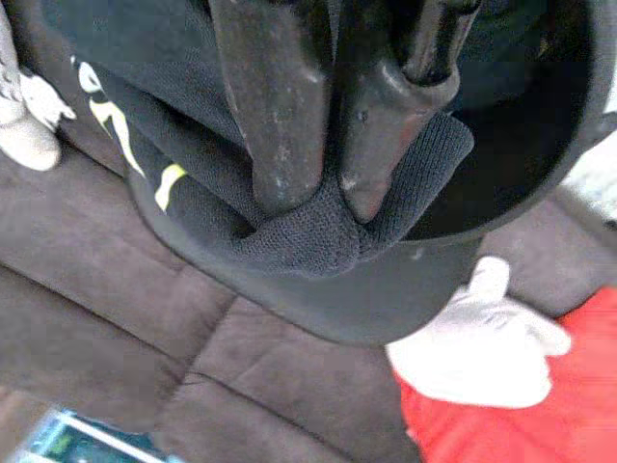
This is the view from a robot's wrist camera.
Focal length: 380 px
### How do the point at 180,167 and the point at 34,118 compare, which is closer to the camera? Use a full sentence.
Checking the point at 180,167 against the point at 34,118, the one with less depth is the point at 180,167.

### Order the point at 198,335 and the point at 199,260 by distance to the camera: which is closest? Use a full sentence.
In the comparison between the point at 198,335 and the point at 199,260, the closer to the camera is the point at 199,260.

### the depth at the point at 30,289 in millimeters? No need to be exact. Use a full sentence.
The point at 30,289 appears at a camera distance of 823 millimetres.

### Q: distance between the point at 30,289 and the point at 257,114 in millimeters? No need to be exact. Use a full sentence.
The direct distance between the point at 30,289 and the point at 257,114 works out to 977 millimetres.

